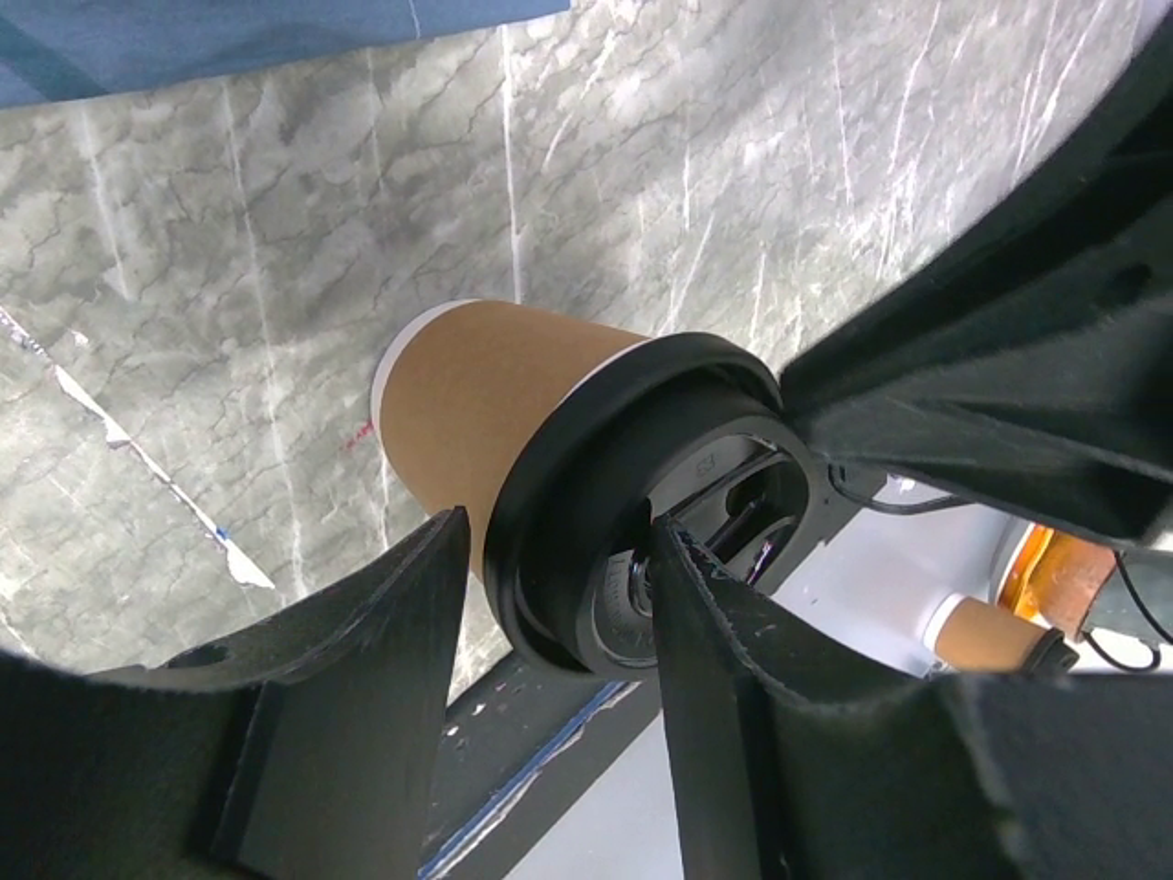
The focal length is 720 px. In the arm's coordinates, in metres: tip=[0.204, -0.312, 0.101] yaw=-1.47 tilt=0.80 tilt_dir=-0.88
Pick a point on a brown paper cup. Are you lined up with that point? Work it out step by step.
Brown paper cup: at (479, 371)
Spot straight below the gripper: (555, 529)
Gap right in the image ≈ 0.008 m, after correcting for the viewing angle (in raw pixels, the point is left of the landing spot)
Gap up in the image ≈ 0.021 m
Image right, in the arm's axes = (cos(yaw), sin(yaw)) = (cos(-1.47), sin(-1.47)) = (0.101, -0.995)
Image up, in the arm's axes = (-sin(yaw), cos(yaw)) = (0.995, 0.101)
Move = gap right × image right + gap up × image up = 0.008 × (0.101, -0.995) + 0.021 × (0.995, 0.101) = (0.022, -0.006) m
Goal = tip + move = (0.204, -0.312) + (0.022, -0.006) = (0.226, -0.318) m
Length of the move = √(0.022² + (-0.006)²) = 0.023 m
Lined up (within 0.02 m)? 0.023 ≥ 0.02, so no
